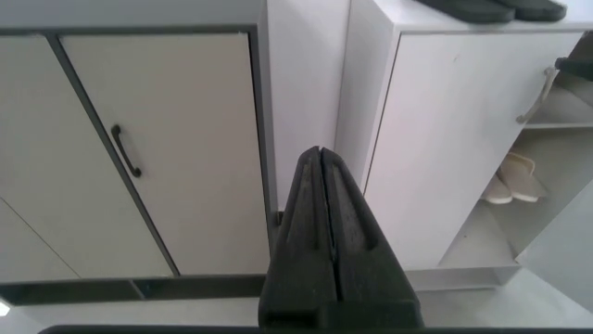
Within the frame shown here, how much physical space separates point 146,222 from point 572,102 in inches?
33.72

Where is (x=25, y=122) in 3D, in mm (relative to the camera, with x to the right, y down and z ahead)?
(-358, -66, 403)

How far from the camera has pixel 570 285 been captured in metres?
0.644

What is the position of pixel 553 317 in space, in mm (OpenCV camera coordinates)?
(681, 381, 777)

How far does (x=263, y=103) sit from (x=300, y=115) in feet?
1.041

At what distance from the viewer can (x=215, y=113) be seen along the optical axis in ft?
1.304

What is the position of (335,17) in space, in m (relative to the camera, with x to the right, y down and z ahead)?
(0.079, -0.285, 0.556)

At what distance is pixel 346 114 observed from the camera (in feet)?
1.969

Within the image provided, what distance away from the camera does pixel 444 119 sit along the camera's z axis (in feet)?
1.379

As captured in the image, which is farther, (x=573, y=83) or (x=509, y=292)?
(x=509, y=292)

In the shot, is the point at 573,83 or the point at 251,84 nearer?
the point at 251,84

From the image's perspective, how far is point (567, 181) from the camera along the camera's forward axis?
1.938 ft

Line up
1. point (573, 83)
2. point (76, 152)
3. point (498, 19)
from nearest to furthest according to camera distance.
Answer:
point (498, 19), point (76, 152), point (573, 83)

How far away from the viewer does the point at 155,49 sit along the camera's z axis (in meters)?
0.338

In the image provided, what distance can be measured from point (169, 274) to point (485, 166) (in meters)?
0.684

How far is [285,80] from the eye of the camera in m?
0.644

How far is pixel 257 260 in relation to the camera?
2.187ft

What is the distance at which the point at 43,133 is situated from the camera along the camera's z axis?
1.361 feet

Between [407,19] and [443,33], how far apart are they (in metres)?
0.044

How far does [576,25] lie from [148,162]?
0.585 m

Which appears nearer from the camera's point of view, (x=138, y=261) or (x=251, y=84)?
(x=251, y=84)

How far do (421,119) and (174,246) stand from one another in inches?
20.29

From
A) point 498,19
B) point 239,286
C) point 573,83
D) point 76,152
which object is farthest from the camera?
point 239,286
